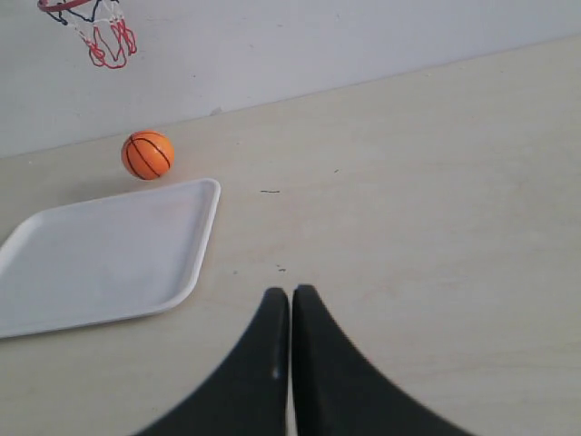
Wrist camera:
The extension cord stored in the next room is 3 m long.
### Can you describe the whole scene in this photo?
A shallow white tray rests on the left side of a table, with a small orange basketball just behind it. Part of a toy hoop with a red and white net shows at the top left, and dark gripper fingers reach in from the bottom. The right side of the table is mostly empty.

### The point at 456,48 vs the point at 353,213: is the first one nearer the camera? Format: JSON
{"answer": false}

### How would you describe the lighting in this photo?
Soft and fairly even

### Check: the tan table @ 436,182 nearer than 20 cm to camera? Format: JSON
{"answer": false}

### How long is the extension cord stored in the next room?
The extension cord is 3 m long.

### Could you figure out which of the point at 425,278 and the point at 353,175 is farther away? Format: JSON
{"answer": "point at 353,175"}

### How far does the point at 335,45 lie from the point of view of this shot, in centimeters? Format: JSON
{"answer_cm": 63.1}

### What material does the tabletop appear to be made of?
It appears to be made of light wood or a wood-look laminate.

